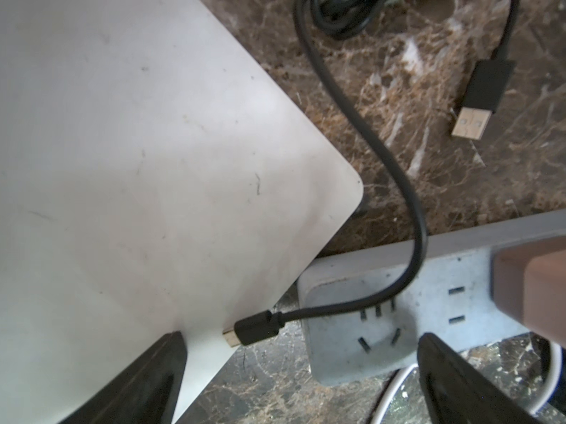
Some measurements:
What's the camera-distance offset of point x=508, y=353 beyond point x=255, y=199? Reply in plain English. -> About 4.4 cm further away.
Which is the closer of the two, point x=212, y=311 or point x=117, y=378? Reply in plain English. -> Point x=117, y=378, I think.
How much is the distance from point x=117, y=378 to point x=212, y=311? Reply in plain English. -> I get 3.4 cm.
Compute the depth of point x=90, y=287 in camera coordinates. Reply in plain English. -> About 9.3 cm from the camera.
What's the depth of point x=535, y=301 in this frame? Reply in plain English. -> 7.9 cm from the camera.
